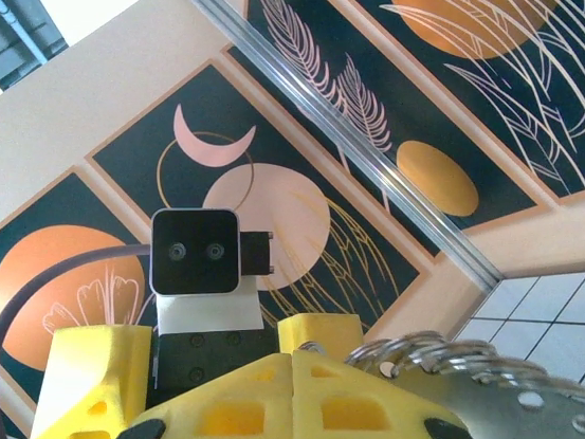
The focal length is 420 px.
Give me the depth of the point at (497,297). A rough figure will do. Around 0.76 m.
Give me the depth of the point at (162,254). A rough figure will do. Around 0.19 m.
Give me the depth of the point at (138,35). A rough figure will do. Around 0.84 m.
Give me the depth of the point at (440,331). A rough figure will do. Around 0.82 m.
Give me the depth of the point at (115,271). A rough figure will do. Around 0.75 m.
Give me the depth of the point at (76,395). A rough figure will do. Around 0.10 m.
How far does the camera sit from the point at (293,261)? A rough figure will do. Around 0.81 m.
